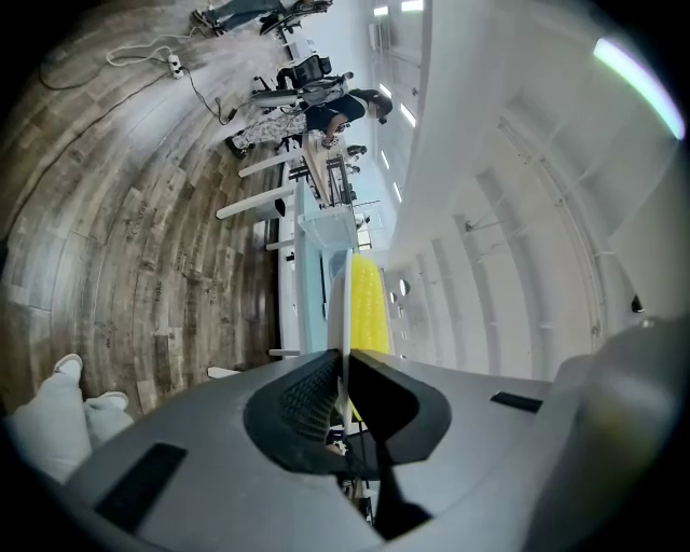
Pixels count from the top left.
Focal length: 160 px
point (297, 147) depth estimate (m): 2.3
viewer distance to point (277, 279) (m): 1.8
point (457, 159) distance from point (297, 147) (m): 2.8
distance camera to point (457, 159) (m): 2.1
